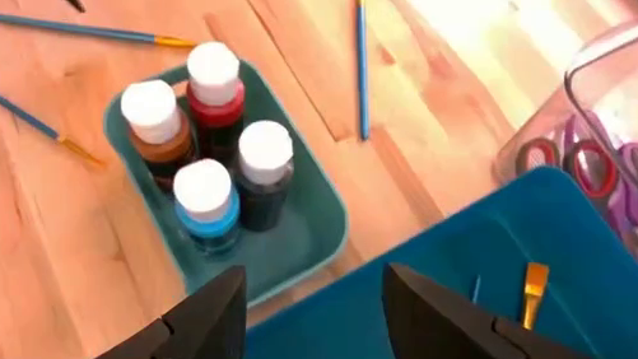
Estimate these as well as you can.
Measured sideways from the fingers, the position of the thin paintbrush @ x=47, y=130 is 19 cm to the left.
The fingertips would come level with the thin paintbrush @ x=47, y=130 after a forward move of 21 cm.
